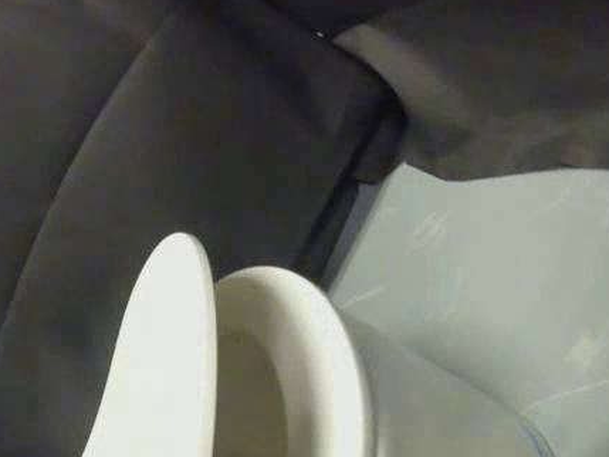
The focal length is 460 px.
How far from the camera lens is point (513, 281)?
708 mm

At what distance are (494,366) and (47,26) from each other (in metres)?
0.90

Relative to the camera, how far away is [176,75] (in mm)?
673

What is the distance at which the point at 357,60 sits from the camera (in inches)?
32.73

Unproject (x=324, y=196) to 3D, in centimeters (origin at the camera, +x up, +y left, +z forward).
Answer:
(6.7, -3.6, 83.6)

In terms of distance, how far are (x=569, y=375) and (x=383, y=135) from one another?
604mm

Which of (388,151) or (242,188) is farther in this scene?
(388,151)

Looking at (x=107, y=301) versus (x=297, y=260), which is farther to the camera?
(x=297, y=260)

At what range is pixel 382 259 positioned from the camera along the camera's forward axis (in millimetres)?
974

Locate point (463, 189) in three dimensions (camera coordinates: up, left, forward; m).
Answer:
(0.103, -0.312, 0.891)

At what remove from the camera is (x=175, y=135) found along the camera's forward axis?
0.69 metres

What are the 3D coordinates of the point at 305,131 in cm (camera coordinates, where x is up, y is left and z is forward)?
(19.3, -0.7, 78.8)

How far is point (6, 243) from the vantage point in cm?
61.6

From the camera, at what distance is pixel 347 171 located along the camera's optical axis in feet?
2.91

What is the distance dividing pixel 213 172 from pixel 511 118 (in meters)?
0.51

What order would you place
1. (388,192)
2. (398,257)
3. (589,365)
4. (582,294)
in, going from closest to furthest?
(589,365) < (582,294) < (398,257) < (388,192)

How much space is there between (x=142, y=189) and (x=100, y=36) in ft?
0.97

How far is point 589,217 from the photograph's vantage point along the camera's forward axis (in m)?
0.65

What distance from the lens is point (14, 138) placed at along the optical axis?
1.939 ft

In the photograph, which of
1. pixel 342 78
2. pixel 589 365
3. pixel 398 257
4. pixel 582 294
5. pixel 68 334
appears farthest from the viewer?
pixel 398 257

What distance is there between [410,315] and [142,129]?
587 mm

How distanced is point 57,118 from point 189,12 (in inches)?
11.21

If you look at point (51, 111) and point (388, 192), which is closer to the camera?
point (51, 111)
